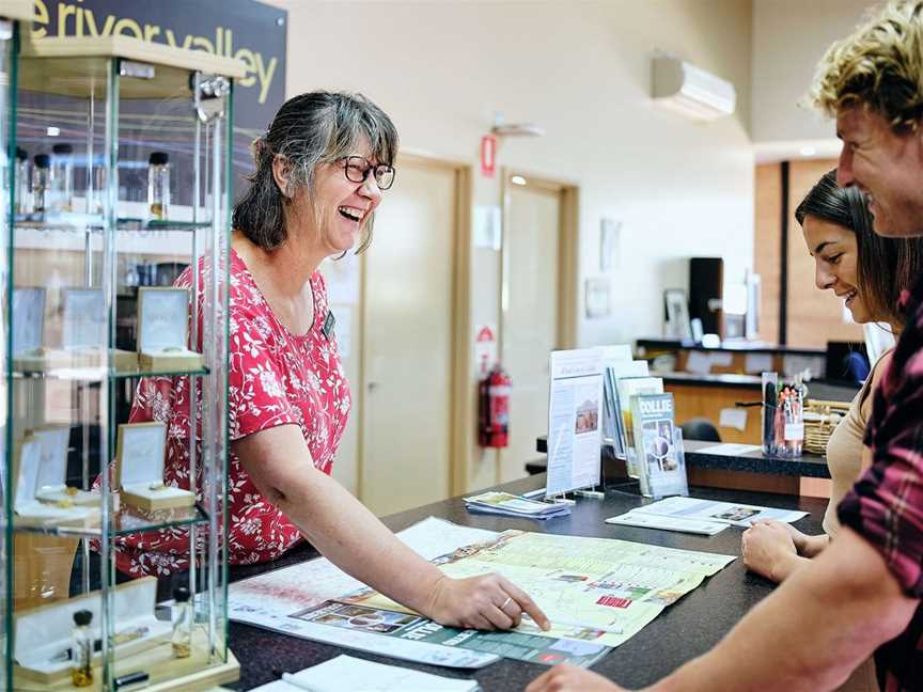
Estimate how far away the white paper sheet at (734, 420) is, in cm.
518.4
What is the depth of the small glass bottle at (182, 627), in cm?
129.1
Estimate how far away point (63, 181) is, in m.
1.224
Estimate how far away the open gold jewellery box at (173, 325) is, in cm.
129.4
